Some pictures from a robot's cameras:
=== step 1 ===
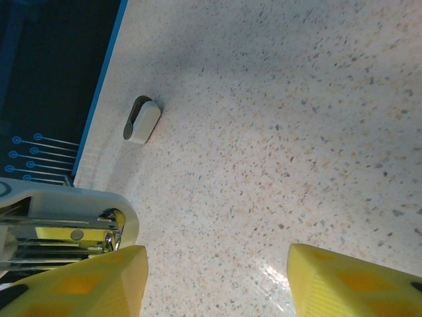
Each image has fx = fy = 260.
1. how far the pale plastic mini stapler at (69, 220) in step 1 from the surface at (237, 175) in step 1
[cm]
About 13.2cm, straight-line.
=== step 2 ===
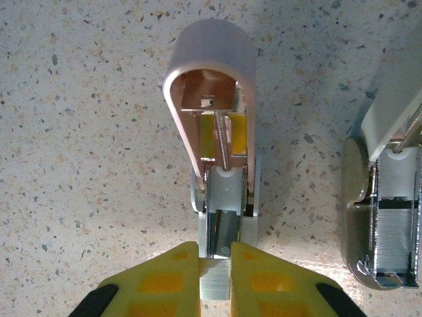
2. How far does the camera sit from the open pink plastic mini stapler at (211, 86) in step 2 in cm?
Close to 6.4cm.
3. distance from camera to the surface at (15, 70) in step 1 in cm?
It's 57.7cm away.
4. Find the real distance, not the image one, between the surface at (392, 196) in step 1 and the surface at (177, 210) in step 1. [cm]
Around 19.9cm, point to point.
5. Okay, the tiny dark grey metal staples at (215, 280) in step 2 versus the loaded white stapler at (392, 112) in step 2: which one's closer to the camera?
The loaded white stapler, by the look of it.
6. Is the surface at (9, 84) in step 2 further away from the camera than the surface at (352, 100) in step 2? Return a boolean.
True
